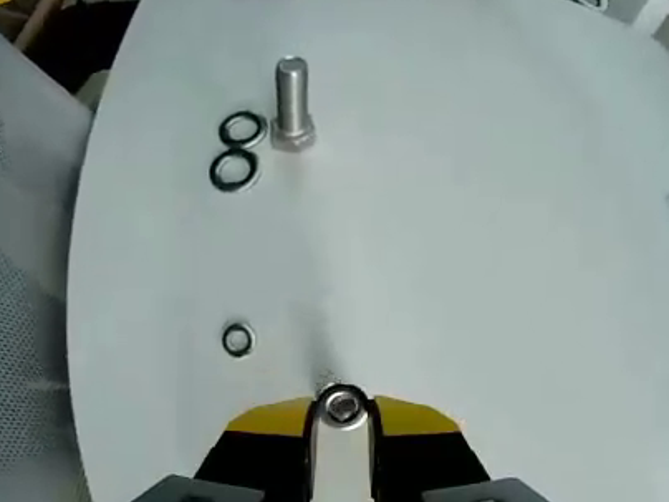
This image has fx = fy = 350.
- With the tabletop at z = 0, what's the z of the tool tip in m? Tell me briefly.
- I'd estimate 0.059 m.
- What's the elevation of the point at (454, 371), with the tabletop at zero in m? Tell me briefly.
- Its height is 0.000 m.
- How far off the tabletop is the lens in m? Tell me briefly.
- The camera is at 0.198 m.
